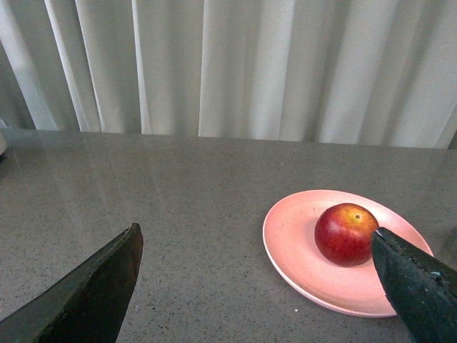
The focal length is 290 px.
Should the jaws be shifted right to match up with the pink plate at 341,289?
yes
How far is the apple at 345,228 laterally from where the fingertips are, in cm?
right by 13.7 cm
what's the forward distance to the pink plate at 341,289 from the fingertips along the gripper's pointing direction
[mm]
156 mm
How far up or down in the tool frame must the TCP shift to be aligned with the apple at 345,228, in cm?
down by 16.2 cm
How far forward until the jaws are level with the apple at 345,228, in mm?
194 mm
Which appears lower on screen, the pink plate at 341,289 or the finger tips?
the pink plate at 341,289
